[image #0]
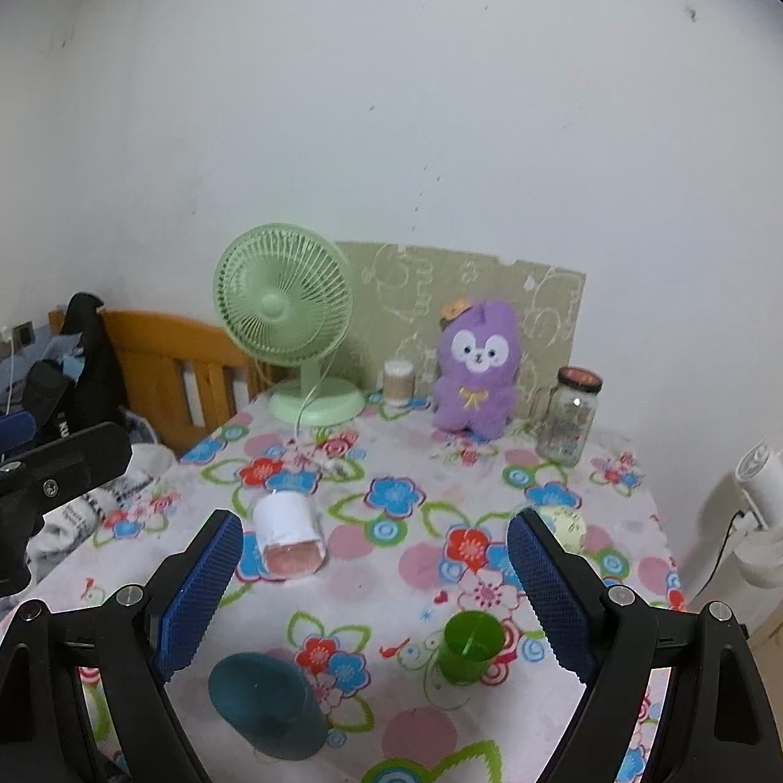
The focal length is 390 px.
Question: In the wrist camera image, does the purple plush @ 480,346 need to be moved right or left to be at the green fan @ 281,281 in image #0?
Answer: left

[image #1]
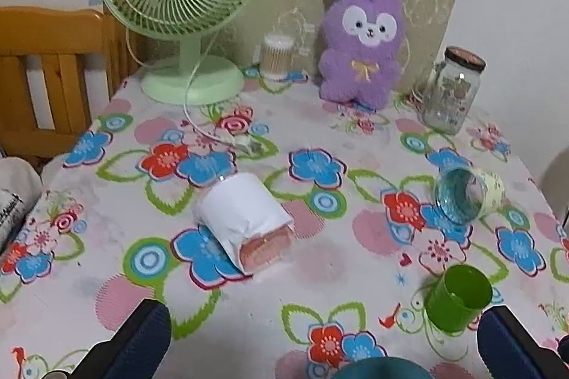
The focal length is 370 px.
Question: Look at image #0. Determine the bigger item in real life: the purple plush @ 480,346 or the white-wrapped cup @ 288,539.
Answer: the purple plush

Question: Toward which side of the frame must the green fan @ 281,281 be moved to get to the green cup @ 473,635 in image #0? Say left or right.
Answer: right

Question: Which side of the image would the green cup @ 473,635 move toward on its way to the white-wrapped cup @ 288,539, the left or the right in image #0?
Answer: left

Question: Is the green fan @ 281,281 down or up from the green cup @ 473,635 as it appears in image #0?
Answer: up

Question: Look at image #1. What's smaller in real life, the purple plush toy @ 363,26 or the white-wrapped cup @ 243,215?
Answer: the white-wrapped cup

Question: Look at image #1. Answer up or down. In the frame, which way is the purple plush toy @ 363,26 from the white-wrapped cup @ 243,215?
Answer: up

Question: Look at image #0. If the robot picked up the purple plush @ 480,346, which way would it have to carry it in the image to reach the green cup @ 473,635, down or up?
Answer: down

